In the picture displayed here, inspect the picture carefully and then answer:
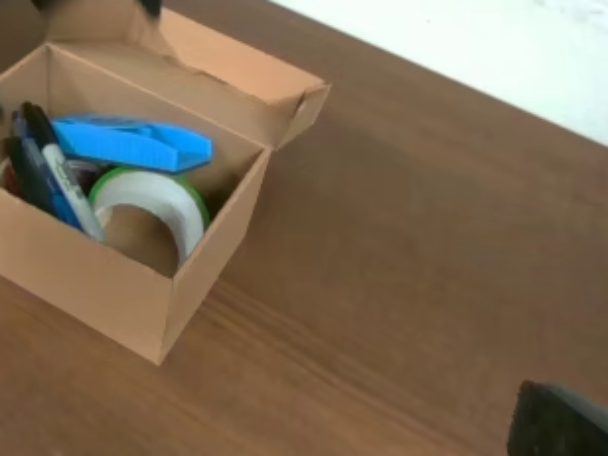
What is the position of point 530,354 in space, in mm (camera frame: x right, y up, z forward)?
(167, -94, 520)

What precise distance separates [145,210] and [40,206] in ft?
0.301

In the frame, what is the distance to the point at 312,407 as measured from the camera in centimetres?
44.3

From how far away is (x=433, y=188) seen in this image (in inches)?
24.06

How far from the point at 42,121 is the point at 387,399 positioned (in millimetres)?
309

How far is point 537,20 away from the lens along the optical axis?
66.0 cm

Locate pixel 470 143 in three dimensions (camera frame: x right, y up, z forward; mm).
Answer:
(164, 87, 669)

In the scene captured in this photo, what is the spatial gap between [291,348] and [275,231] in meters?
0.104

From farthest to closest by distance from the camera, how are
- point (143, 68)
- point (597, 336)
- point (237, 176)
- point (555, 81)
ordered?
point (555, 81)
point (597, 336)
point (143, 68)
point (237, 176)

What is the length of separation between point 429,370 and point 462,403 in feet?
0.100

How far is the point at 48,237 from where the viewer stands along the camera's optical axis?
371mm

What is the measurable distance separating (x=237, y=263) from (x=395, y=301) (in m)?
0.126

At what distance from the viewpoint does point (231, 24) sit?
69.9cm

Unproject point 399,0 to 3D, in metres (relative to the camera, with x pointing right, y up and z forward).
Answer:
(0.101, 0.245, 0.694)

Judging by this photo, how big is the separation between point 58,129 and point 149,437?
0.714 feet

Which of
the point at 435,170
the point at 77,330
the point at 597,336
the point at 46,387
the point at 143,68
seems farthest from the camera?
the point at 435,170

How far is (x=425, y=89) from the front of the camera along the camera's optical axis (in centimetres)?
70.9

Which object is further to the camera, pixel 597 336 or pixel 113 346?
pixel 597 336

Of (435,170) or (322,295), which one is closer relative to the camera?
(322,295)

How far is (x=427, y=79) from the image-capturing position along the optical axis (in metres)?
0.721

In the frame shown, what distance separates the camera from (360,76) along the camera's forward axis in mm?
696

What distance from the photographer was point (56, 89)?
47.8cm

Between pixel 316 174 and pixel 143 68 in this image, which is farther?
pixel 316 174
